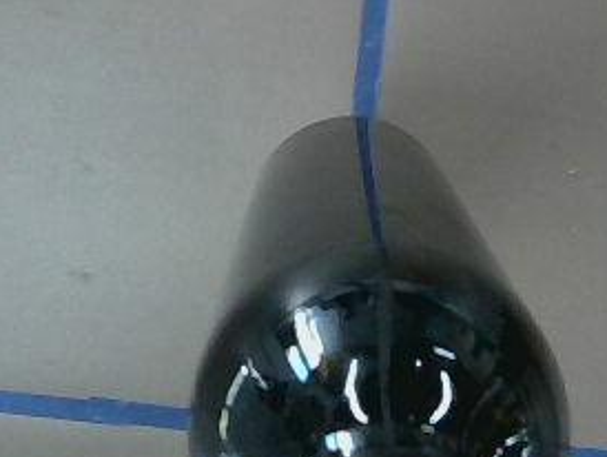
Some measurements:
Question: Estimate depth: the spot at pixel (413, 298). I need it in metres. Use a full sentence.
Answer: The spot at pixel (413, 298) sits 0.183 metres from the camera.

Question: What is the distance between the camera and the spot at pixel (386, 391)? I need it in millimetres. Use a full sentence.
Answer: Looking through the camera, the spot at pixel (386, 391) is about 174 millimetres away.

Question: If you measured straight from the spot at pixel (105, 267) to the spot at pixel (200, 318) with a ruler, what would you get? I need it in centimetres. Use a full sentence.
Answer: The spot at pixel (200, 318) lies at a distance from the spot at pixel (105, 267) of about 4.5 centimetres.

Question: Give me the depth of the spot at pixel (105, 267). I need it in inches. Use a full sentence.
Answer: From the viewpoint of this photo, the spot at pixel (105, 267) is 16.9 inches away.

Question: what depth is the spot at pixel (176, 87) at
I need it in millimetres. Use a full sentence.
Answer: Relative to the camera, the spot at pixel (176, 87) sits at a depth of 412 millimetres.

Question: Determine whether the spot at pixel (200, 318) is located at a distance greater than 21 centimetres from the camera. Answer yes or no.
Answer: yes

